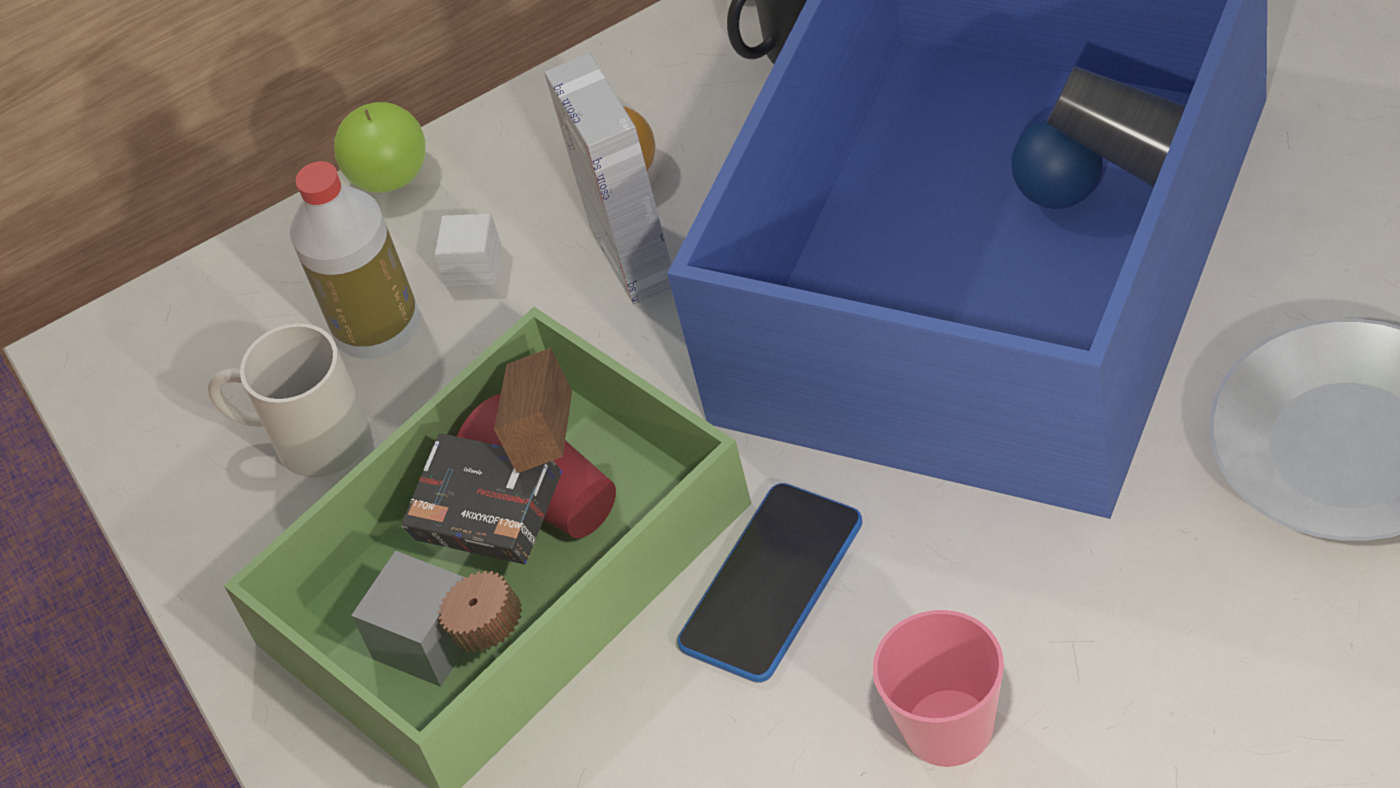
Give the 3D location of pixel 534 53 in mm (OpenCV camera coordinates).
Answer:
(-154, -317, 2466)

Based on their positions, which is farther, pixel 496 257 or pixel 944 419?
pixel 496 257

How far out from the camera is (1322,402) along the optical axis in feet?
5.995

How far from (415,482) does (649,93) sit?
414mm

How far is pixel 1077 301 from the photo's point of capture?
1.917 metres

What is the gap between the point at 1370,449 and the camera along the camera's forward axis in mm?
1797

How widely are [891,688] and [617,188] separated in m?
0.428

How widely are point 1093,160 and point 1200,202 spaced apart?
0.346ft

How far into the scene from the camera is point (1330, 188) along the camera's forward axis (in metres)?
1.946

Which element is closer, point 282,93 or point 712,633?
point 712,633

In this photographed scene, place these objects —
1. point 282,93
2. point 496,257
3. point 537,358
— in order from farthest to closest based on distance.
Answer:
point 282,93 > point 496,257 > point 537,358

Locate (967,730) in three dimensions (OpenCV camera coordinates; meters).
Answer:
(0.167, 0.211, 1.659)

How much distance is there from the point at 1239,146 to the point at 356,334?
0.667 meters

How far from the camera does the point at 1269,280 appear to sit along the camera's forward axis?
190.4 cm

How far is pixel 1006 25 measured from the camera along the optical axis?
80.29 inches

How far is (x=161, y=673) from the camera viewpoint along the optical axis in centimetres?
281.4

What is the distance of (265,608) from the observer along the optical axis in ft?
5.832

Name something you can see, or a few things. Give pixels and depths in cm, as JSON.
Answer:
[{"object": "box", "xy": [480, 500], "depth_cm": 180.0}, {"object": "block", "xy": [533, 410], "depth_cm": 178.0}]
